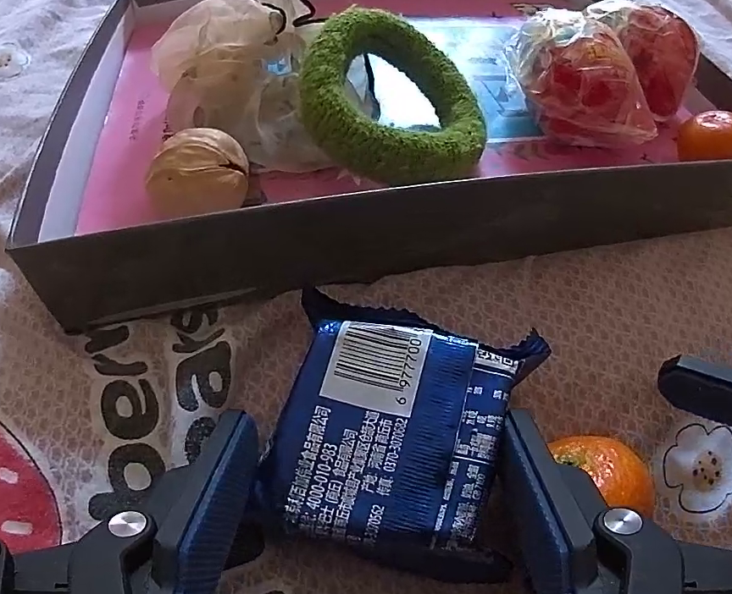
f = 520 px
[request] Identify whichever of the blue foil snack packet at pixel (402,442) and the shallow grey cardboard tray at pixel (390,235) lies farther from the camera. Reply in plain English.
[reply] Of the blue foil snack packet at pixel (402,442) and the shallow grey cardboard tray at pixel (390,235), the more remote from the camera is the shallow grey cardboard tray.
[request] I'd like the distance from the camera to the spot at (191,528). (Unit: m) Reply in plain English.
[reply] By my estimate, the spot at (191,528) is 0.077 meters from the camera.
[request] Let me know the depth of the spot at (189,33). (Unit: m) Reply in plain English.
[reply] In camera coordinates, the spot at (189,33) has a depth of 0.171 meters.
